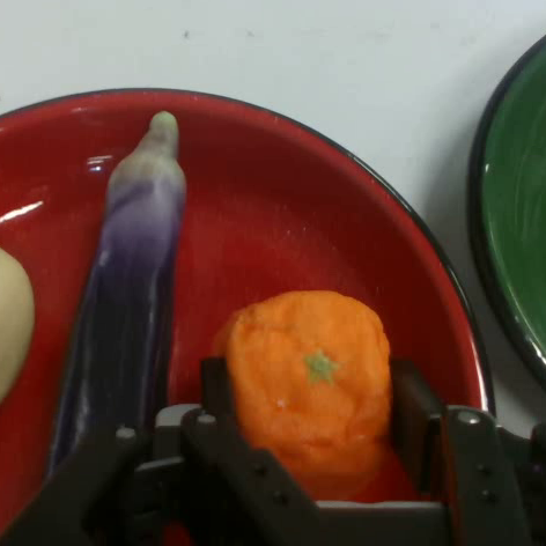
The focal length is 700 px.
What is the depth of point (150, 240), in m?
0.248
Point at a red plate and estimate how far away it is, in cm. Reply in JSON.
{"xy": [288, 213], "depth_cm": 27.0}
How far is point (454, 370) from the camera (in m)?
0.219
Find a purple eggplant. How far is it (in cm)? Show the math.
Location: (113, 386)
Endpoints: (84, 289), (171, 305)
Size in the image = √((171 − 84)² + (305 − 289)²) = 88 px
Real size ≈ 3.1 cm
Distance from the camera = focal length × real size ÷ size in the image = 700 × 3.1 ÷ 88 = 24.7 cm
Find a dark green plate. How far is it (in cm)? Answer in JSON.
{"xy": [515, 163], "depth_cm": 26.1}
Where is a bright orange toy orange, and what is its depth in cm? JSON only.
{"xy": [307, 354], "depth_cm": 16.9}
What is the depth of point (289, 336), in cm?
17.3
